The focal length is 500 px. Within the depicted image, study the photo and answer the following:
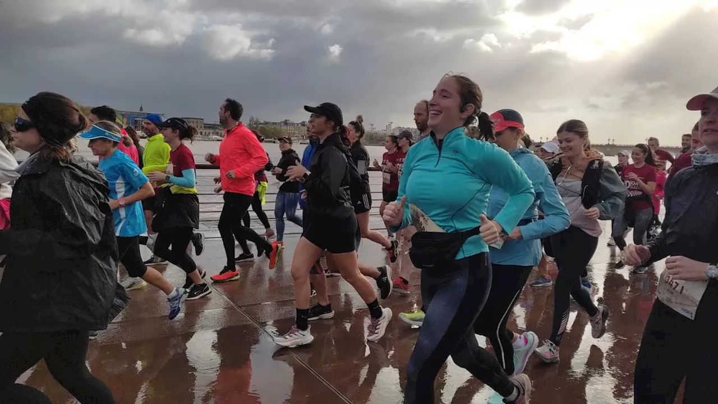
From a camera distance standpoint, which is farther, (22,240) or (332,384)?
(332,384)

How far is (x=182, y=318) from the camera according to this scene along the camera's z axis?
15.1ft

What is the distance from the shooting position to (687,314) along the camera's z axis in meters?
2.08

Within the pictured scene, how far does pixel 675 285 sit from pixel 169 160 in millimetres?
5167

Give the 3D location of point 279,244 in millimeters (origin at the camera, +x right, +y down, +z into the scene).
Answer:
(-997, 535, 6211)

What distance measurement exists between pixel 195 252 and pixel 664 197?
5.87 meters

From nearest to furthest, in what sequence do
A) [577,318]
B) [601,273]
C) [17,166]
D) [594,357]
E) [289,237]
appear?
[17,166], [594,357], [577,318], [601,273], [289,237]

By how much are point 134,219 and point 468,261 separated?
3.12m

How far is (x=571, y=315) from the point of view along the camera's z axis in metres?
5.21

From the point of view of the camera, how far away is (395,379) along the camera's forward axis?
3.57 m

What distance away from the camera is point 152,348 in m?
3.91

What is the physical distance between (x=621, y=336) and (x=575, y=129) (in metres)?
2.12

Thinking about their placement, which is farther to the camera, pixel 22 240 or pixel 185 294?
pixel 185 294

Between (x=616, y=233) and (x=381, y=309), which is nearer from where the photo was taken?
(x=381, y=309)

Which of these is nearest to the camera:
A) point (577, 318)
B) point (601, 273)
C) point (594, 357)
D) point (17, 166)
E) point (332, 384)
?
point (17, 166)

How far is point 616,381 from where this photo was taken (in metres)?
3.73

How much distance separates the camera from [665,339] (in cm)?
219

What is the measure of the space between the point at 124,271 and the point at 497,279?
4.80 metres

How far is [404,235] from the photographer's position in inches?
114

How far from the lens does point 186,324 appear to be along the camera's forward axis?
4.46 m

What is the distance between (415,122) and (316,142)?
938 mm

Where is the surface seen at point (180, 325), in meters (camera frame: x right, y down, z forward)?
(-1.58, 1.10, 4.42)

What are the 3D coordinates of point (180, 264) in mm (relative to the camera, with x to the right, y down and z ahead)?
(-1787, 622, 4996)
